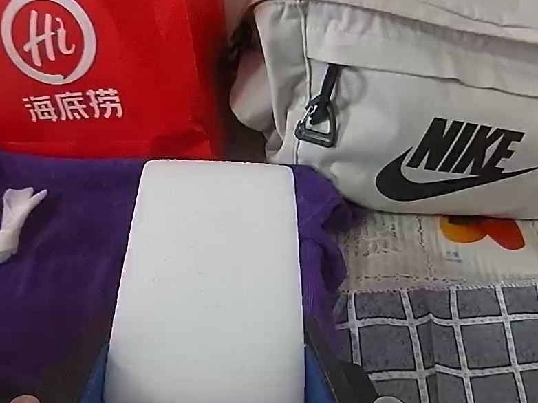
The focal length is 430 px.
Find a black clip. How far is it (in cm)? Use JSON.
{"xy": [318, 110], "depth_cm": 30.1}
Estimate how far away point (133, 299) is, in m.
0.11
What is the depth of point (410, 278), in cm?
28.2
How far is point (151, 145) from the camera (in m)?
0.35
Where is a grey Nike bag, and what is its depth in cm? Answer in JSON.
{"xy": [433, 104], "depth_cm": 25.9}
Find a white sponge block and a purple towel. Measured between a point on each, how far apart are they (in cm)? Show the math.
White sponge block: at (207, 340), depth ≈ 10.2 cm
Purple towel: at (20, 315), depth ≈ 29.6 cm
Offset in the image plane ≈ 15.0 cm
Depth offset = 29.6 − 10.2 = 19.4 cm
Straight-line distance = √(offset in the image plane² + depth offset²) = √(15.0² + 19.4²) = 24.5 cm
